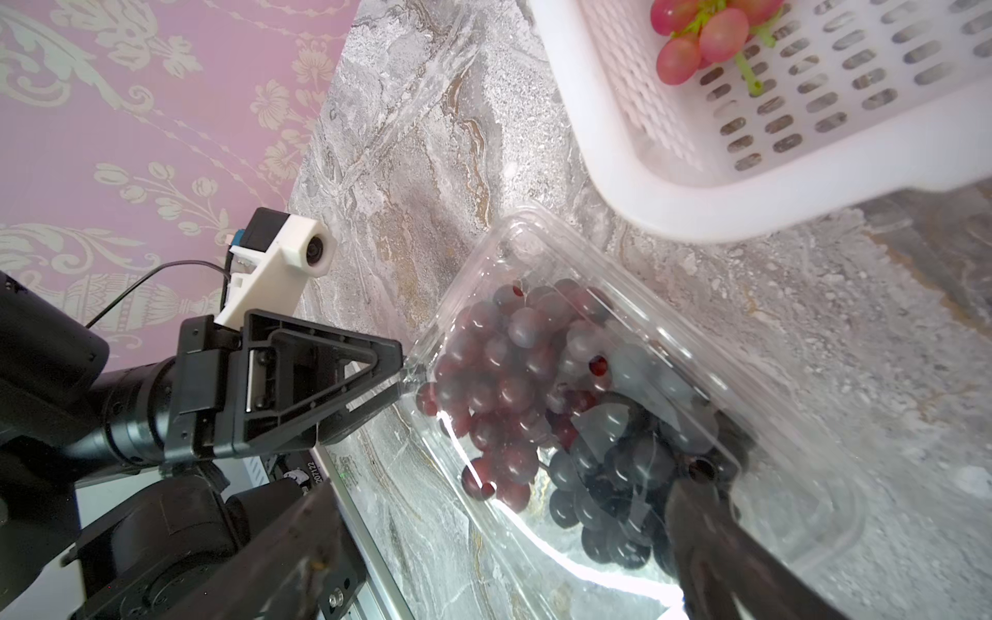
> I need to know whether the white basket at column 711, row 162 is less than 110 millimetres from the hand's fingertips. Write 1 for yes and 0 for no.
0
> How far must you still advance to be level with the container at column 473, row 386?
Still 78 millimetres.
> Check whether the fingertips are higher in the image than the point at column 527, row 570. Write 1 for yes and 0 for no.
1.
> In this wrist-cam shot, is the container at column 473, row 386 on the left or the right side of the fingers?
Left, judging by the image.
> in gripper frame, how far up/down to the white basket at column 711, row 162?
The gripper should go 69 millimetres up.
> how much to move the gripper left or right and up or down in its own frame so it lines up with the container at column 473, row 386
You'd move 12 millimetres left and 25 millimetres down.
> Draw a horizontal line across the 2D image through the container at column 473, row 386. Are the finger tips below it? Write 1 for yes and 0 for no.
1.
